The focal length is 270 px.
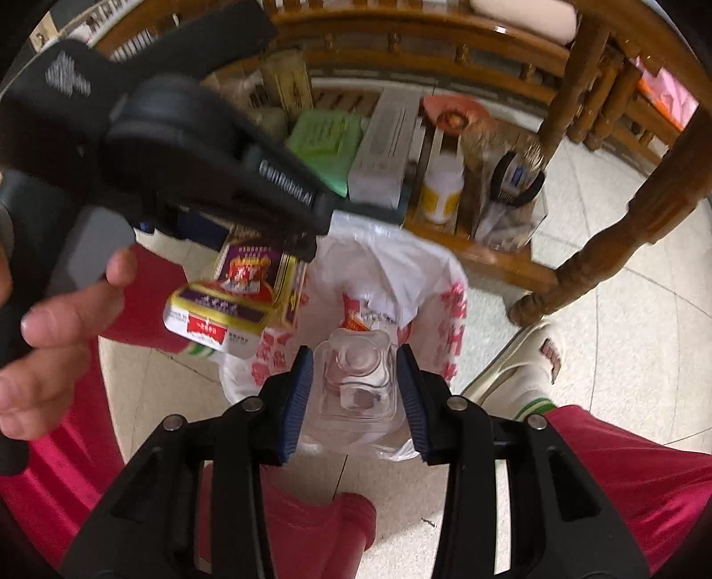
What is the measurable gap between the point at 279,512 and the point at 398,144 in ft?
1.615

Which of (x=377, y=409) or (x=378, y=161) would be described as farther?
(x=378, y=161)

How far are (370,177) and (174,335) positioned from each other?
0.314m

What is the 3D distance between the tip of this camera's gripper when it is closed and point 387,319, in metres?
0.301

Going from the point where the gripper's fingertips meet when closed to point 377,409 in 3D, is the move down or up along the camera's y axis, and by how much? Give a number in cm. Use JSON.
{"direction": "down", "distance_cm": 1.9}

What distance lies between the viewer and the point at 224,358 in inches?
10.16

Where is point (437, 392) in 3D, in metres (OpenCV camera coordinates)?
(0.027, 0.036, 0.084)

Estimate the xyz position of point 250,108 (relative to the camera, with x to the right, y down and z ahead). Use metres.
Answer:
(-0.193, -0.323, 0.396)

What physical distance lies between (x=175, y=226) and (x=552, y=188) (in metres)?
0.821

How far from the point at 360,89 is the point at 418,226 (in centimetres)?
39.0

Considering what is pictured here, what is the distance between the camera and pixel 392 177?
12.06 inches

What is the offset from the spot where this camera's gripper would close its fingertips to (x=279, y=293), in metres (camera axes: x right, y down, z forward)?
(-0.043, -0.032, 0.015)

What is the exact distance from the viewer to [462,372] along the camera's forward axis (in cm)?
44.6

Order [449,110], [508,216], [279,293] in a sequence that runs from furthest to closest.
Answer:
[449,110]
[508,216]
[279,293]

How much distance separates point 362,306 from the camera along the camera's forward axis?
1.463 feet

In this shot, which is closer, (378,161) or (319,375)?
(319,375)

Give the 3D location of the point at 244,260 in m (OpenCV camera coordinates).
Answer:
(-0.069, -0.016, 0.159)

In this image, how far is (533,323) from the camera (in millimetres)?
422

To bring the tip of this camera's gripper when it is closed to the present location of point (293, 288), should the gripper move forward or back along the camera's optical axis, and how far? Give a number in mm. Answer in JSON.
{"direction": "forward", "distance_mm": 22}

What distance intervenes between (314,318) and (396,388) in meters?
0.311

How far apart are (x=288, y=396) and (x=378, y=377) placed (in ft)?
0.159

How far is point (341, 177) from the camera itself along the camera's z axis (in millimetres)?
332

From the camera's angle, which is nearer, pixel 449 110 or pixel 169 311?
pixel 169 311

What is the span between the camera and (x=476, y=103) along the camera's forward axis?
435 mm

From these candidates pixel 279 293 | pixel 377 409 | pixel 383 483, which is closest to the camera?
pixel 377 409

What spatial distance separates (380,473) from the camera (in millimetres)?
394

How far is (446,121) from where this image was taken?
42.6cm
